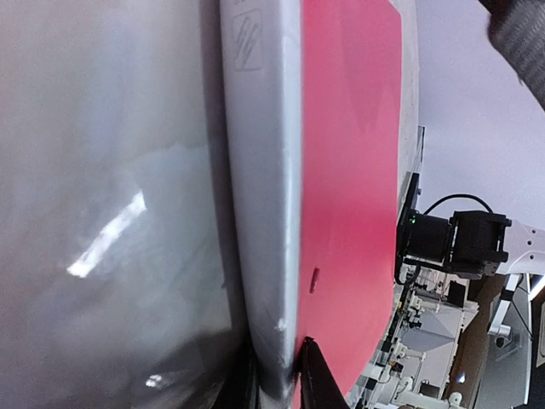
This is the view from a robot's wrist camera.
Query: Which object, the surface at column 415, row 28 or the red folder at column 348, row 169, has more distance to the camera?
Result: the surface at column 415, row 28
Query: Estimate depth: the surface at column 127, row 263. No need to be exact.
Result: 5 centimeters
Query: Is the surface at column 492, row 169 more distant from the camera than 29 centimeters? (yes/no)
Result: yes
